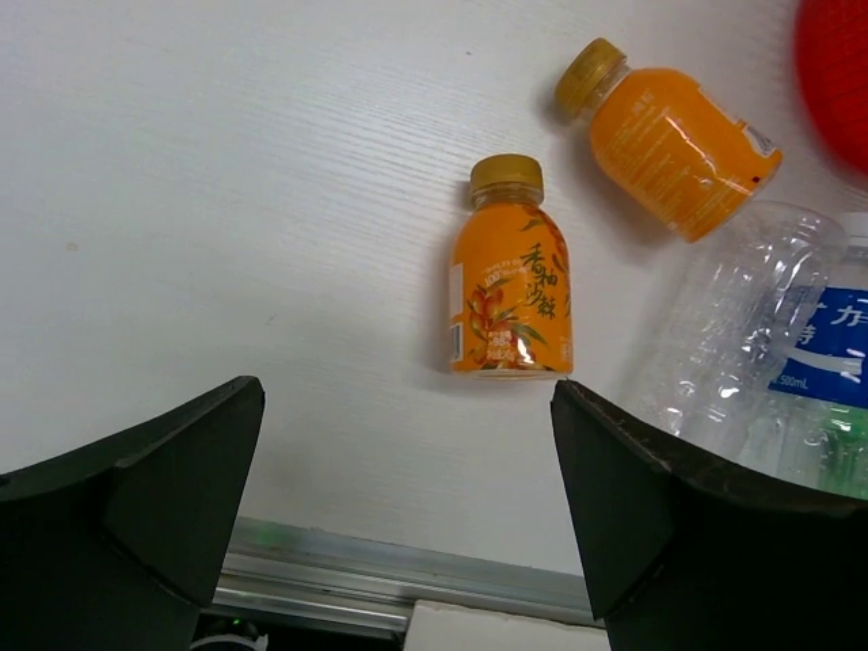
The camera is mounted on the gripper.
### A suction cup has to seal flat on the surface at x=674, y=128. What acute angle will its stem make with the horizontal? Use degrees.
72

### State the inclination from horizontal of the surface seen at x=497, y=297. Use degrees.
32

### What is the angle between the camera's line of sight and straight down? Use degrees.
11

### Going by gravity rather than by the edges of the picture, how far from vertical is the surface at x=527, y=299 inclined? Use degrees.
75

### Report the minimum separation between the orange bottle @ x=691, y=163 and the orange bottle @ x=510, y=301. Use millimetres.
35

